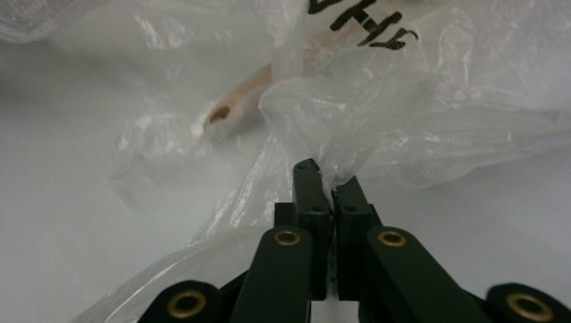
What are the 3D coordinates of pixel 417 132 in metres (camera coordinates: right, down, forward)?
(0.054, -0.012, 0.130)

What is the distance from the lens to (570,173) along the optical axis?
0.501ft

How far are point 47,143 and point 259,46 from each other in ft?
0.454

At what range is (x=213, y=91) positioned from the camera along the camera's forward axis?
0.632 feet

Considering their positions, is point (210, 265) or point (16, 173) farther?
point (16, 173)

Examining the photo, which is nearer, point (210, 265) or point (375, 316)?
point (375, 316)

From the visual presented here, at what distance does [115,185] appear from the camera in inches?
6.61

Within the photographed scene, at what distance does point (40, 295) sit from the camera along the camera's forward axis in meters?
0.141

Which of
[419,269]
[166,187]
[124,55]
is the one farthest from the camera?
[124,55]

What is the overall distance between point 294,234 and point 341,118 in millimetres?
63

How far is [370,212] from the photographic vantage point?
7.6 centimetres

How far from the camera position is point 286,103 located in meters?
0.122

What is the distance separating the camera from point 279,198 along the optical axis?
13.5 cm

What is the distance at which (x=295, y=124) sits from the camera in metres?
0.119

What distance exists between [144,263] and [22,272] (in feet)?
0.197

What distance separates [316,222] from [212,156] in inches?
4.28

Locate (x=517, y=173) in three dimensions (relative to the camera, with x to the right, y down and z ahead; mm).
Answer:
(113, 6, 153)

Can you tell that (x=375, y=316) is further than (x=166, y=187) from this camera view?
No

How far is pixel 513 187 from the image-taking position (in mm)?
152

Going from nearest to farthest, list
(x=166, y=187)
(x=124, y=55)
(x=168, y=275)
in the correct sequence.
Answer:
(x=168, y=275), (x=166, y=187), (x=124, y=55)

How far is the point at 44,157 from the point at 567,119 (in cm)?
27.9

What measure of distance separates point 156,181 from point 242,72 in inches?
3.25

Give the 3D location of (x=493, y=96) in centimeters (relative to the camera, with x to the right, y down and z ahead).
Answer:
(11.1, -3.5, 16.7)
